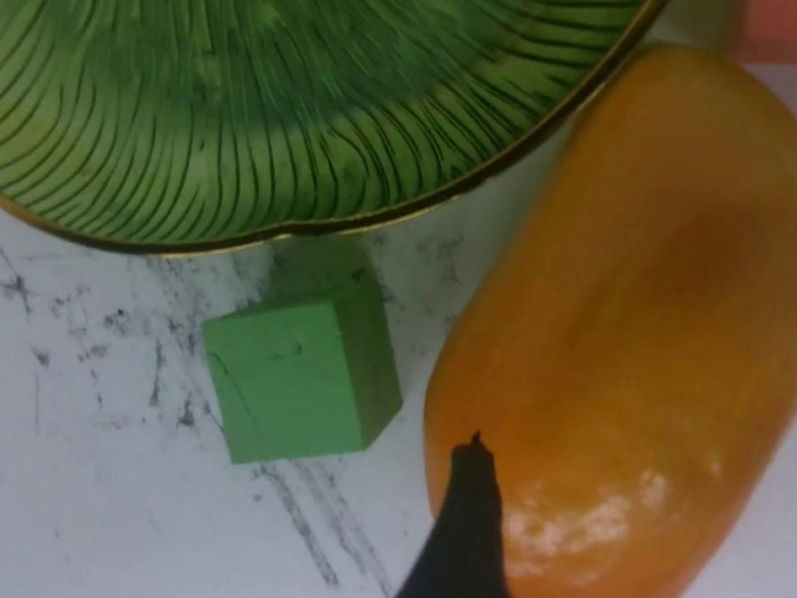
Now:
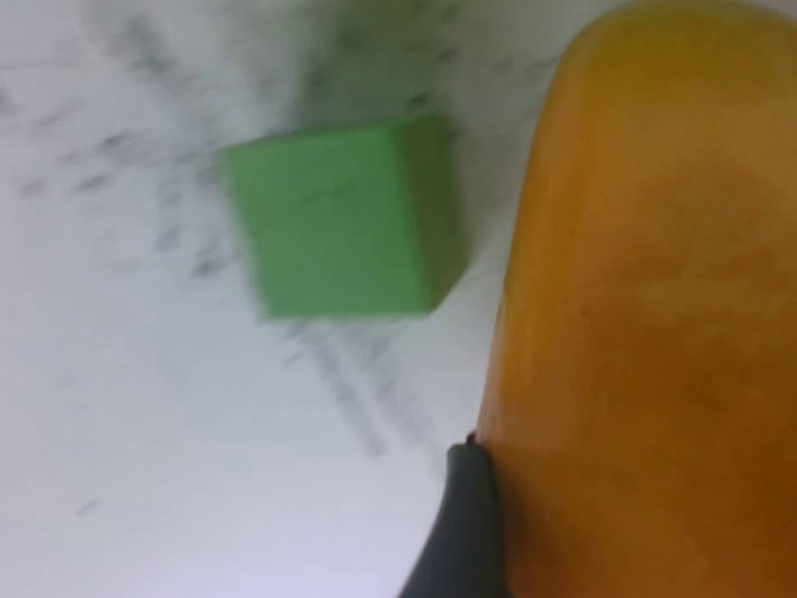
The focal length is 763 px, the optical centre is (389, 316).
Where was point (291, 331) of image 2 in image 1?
[254, 474]
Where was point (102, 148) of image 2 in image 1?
[104, 322]
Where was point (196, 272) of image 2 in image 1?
[176, 426]
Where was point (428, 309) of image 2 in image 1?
[366, 443]
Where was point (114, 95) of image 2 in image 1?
[115, 280]
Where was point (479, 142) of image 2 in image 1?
[405, 308]
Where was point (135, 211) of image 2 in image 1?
[127, 373]
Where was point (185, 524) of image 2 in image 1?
out of view
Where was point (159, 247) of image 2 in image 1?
[146, 403]
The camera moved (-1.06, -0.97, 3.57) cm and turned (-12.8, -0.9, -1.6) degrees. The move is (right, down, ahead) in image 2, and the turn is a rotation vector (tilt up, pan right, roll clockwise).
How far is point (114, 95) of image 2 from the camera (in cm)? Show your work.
Match in image 1: (115, 280)
Lens distortion: small
With the camera's turn undone = (115, 280) rotated by (12.8, 0.9, 1.6) degrees = (122, 97)
Shift in x = 122 - 114 = 8 px, too small to triangulate
Depth by eye ≈ 18.0 cm
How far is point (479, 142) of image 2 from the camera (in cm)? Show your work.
Match in image 1: (405, 308)
Lens distortion: small
With the camera's turn undone = (405, 308) rotated by (12.8, 0.9, 1.6) degrees = (420, 135)
Shift in x = 420 - 479 = -59 px
Pixels from centre = 420 - 389 = 31 px
Depth = (focal length · move right - pixels from centre · move ahead) / shift = (763 · (-1.06) - 31 · 3.57) / (-59) = (-808.78 - 110.67) / (-59) = -919.45 / (-59) = 15.6 cm
